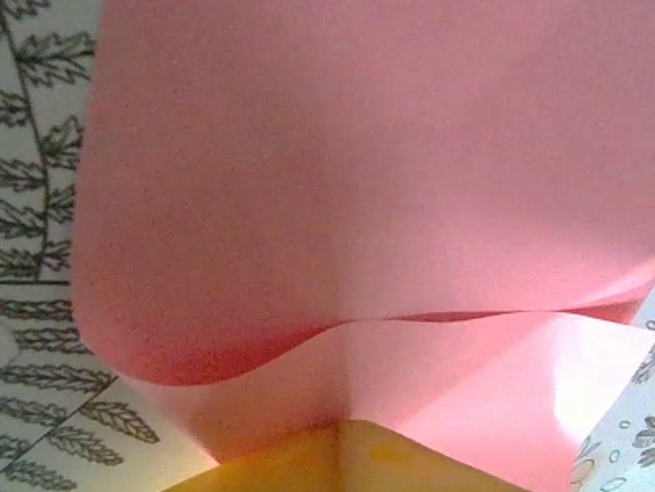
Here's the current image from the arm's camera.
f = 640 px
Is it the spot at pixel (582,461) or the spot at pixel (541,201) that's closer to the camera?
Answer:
spot at pixel (541,201)
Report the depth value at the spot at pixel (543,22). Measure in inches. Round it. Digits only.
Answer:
3
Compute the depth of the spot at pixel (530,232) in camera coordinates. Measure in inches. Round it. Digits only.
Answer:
4
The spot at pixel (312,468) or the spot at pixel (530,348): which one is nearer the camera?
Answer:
spot at pixel (312,468)
